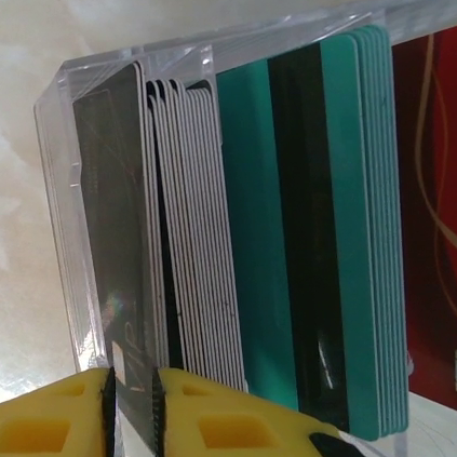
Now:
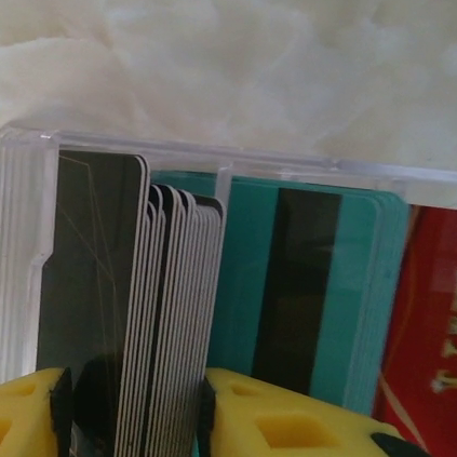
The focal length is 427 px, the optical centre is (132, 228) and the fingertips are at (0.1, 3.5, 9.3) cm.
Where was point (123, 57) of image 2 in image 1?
[72, 6]
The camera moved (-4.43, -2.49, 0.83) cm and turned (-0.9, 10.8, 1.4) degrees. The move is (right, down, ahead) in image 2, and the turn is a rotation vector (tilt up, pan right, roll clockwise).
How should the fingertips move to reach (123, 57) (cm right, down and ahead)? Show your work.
Same point in image 1: (72, 6)
Lens distortion: small
With the camera's turn undone = (72, 6) rotated by (0.9, -10.8, -1.4) degrees = (-20, -11)
Shift in x = -20 - 123 = -143 px
Pixels from centre = -20 - 132 = -152 px
Depth = (focal length * move right - pixels from centre * move ahead) / shift = (427 * (-4.43) - (-152) * 0.83) / (-143) = (-1891.61 - (-126.16)) / (-143) = -1765.45 / (-143) = 12.3 cm
Right of the camera = (x - centre x) * depth / focal length = (123 - 132) * 12.3 / 427 = -0.3 cm
Down from the camera = (y - centre y) * depth / focal length = (57 - 228) * 12.3 / 427 = -4.9 cm
From the fingertips = (right, down, depth) - fingertips = (-0.3, -4.9, 12.3) - (0.1, 3.5, 9.3) = (-0.4, -8.4, 3.0) cm
Is that point where the fingertips would close? no
